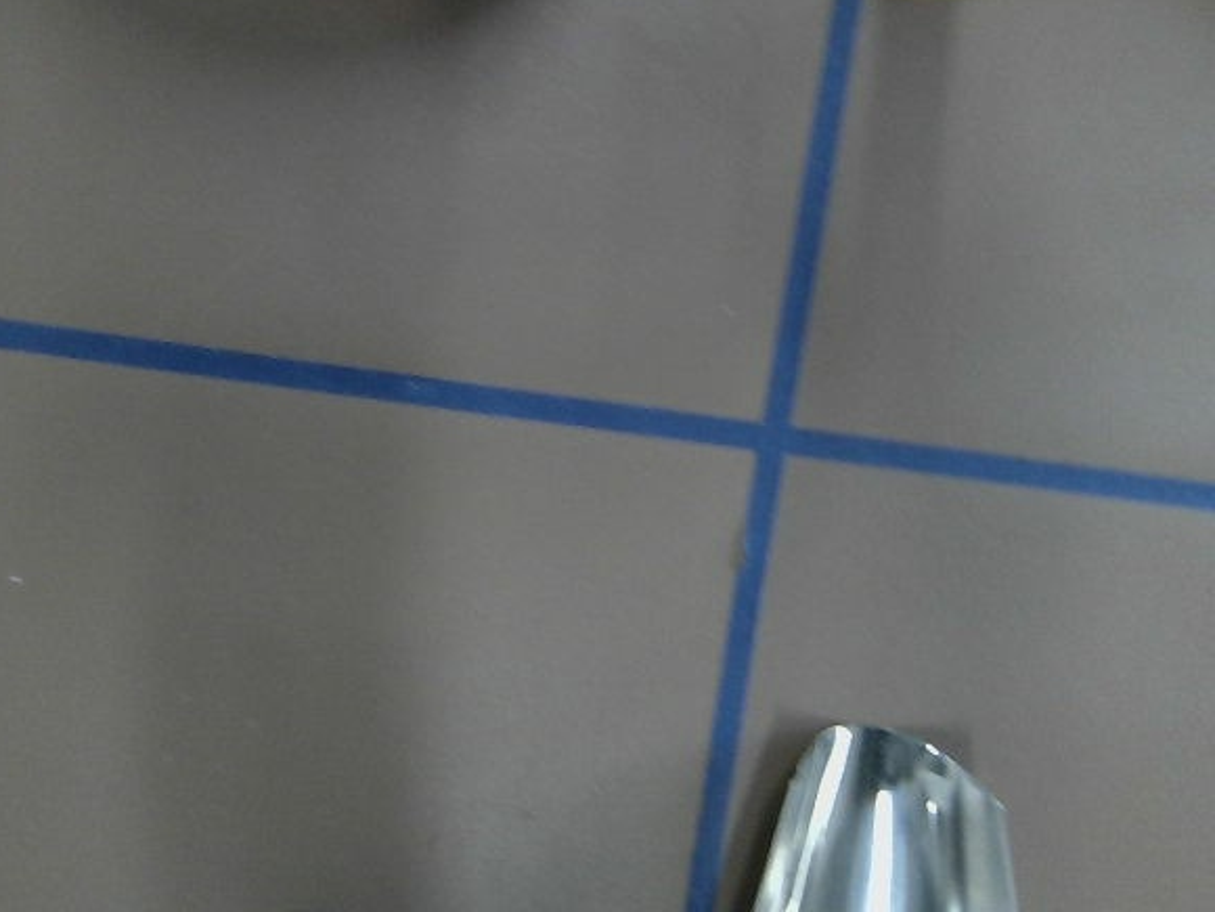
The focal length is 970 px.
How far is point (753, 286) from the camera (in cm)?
34.1
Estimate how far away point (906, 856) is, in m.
0.341
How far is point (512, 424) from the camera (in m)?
0.336
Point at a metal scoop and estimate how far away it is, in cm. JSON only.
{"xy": [887, 829], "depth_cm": 34.2}
